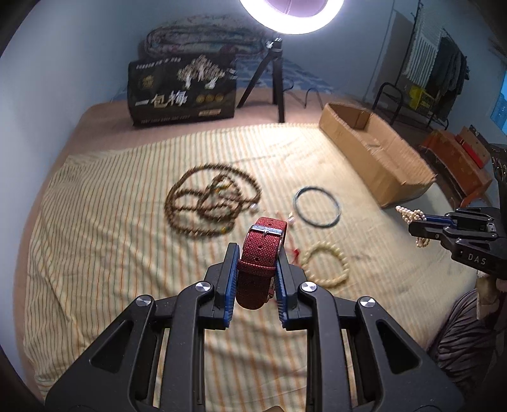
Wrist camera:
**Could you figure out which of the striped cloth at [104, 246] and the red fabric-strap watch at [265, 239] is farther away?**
The striped cloth is farther.

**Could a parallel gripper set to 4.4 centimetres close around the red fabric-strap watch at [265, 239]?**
Yes

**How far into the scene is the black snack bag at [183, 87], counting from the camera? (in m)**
0.335 metres from the camera.

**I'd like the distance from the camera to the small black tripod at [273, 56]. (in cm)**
Roughly 34.1 centimetres.

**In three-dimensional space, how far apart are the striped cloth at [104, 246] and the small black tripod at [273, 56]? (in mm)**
Just about 462 millimetres.

